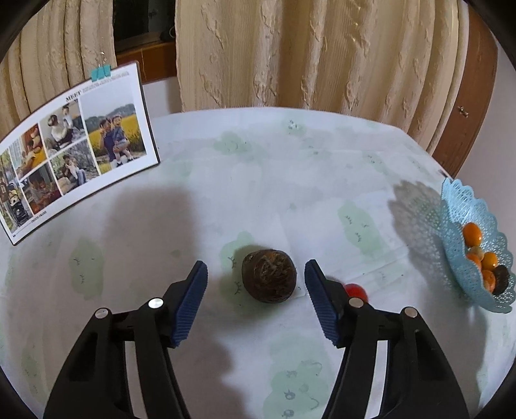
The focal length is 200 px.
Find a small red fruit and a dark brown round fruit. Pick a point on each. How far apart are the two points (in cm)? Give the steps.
Small red fruit: pixel (355, 291), depth ≈ 12.1 cm
Dark brown round fruit: pixel (268, 276), depth ≈ 12.6 cm
Difference across the image ≈ 6.4 cm
Depth difference = 12.6 - 12.1 = 0.5 cm
Distance = sqrt(difference across the image^2 + depth difference^2) = sqrt(6.4^2 + 0.5^2) = 6.4 cm
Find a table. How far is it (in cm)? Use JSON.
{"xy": [290, 154], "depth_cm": 25.7}
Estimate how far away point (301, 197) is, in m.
0.205
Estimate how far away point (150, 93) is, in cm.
45.4
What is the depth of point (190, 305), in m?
0.084
